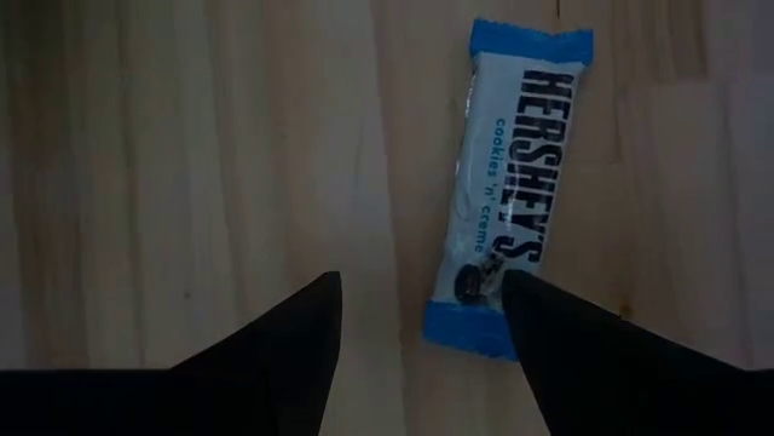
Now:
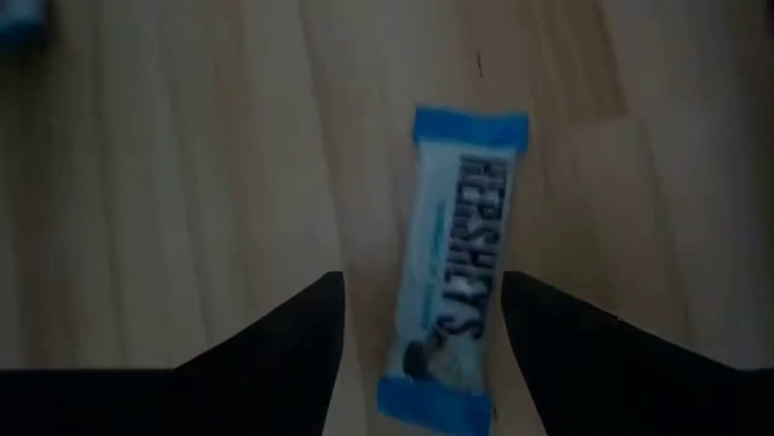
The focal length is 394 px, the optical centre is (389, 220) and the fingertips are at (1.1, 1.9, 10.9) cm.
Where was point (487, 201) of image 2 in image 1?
[551, 121]
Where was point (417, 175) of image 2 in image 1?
[475, 89]
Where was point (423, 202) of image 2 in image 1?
[481, 119]
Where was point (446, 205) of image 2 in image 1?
[506, 123]
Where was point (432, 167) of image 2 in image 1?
[491, 81]
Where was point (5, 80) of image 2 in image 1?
out of view
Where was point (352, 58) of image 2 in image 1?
out of view
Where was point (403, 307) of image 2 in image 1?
[456, 230]
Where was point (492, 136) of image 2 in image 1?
[558, 51]
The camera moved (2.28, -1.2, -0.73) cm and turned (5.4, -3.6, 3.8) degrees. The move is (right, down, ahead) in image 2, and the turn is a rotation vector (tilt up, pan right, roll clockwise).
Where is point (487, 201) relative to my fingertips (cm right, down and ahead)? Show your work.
Match in image 1: (551, 121)
Lens distortion: small
With the camera's turn undone = (551, 121) rotated by (-5.4, 3.6, -3.8) degrees = (571, 146)
Disparity in x = 571 - 487 = 84 px
Pixels from centre = 571 - 389 = 182 px
Depth = (focal length * move right - pixels from centre * move ahead) / disparity = (394 * 2.28 - 182 * (-0.73)) / 84 = (898.32 - (-132.86)) / 84 = 1031.18 / 84 = 12.3 cm
Right of the camera = (x - centre x) * depth / focal length = (487 - 389) * 12.3 / 394 = 3.1 cm
Down from the camera = (y - centre y) * depth / focal length = (201 - 220) * 12.3 / 394 = -0.6 cm
Offset = (right, down, depth) - fingertips = (3.1, -0.6, 12.3) - (1.1, 1.9, 10.9) = (2.0, -2.5, 1.4) cm
If I closed now, would that point be between the fingertips? no
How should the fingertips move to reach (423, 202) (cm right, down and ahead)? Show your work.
Match in image 1: (481, 119)
Lens distortion: small
With the camera's turn undone = (481, 119) rotated by (-5.4, 3.6, -3.8) degrees = (500, 150)
Disparity in x = 500 - 423 = 77 px
Pixels from centre = 500 - 389 = 111 px
Depth = (focal length * move right - pixels from centre * move ahead) / disparity = (394 * 2.28 - 111 * (-0.73)) / 77 = (898.32 - (-81.03)) / 77 = 979.35 / 77 = 12.7 cm
Right of the camera = (x - centre x) * depth / focal length = (423 - 389) * 12.7 / 394 = 1.1 cm
Down from the camera = (y - centre y) * depth / focal length = (202 - 220) * 12.7 / 394 = -0.6 cm
Offset = (right, down, depth) - fingertips = (1.1, -0.6, 12.7) - (1.1, 1.9, 10.9) = (0.0, -2.5, 1.8) cm
If I closed now, would that point be between the fingertips? no
